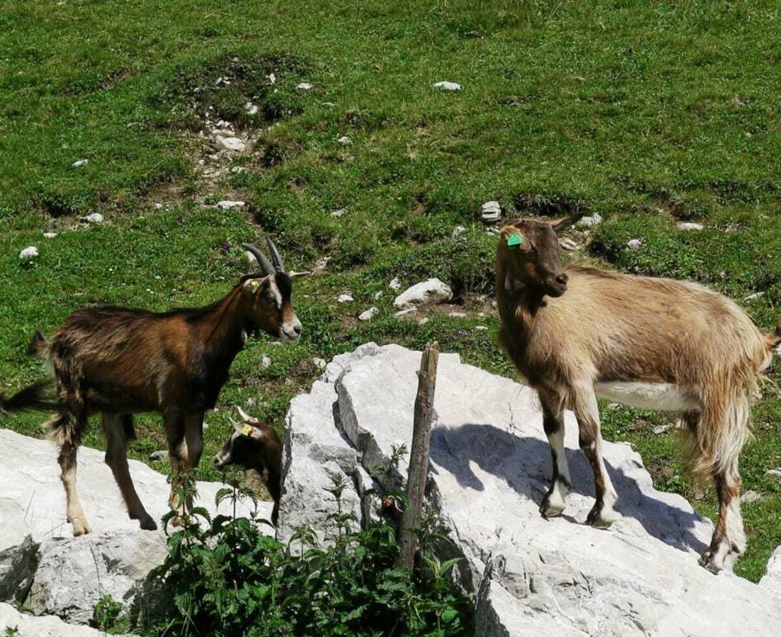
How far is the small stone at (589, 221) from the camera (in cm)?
1556.2
